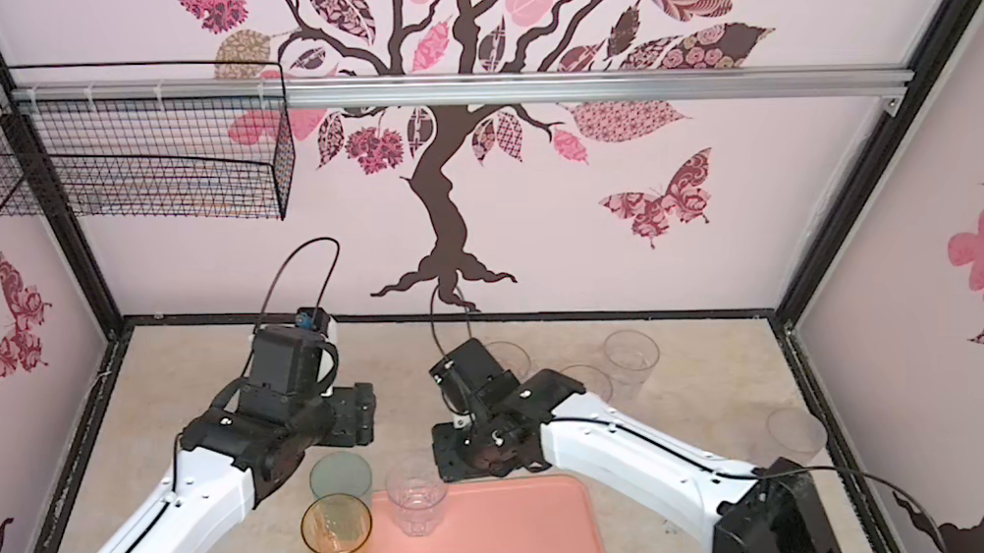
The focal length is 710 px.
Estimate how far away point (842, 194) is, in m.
1.081
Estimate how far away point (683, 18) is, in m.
0.899
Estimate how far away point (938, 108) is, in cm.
93.7
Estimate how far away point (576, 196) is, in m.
1.107
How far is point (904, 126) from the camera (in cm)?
96.9
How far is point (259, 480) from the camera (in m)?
0.587
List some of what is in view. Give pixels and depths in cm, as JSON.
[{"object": "clear cup", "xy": [626, 359], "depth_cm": 112.7}, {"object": "black wire basket", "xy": [66, 141], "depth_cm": 96.1}, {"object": "clear dotted cup right row", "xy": [797, 432], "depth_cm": 100.7}]
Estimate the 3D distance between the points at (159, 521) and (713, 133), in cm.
95.0
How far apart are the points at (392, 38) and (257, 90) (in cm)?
18.5
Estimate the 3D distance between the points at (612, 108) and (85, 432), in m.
0.948
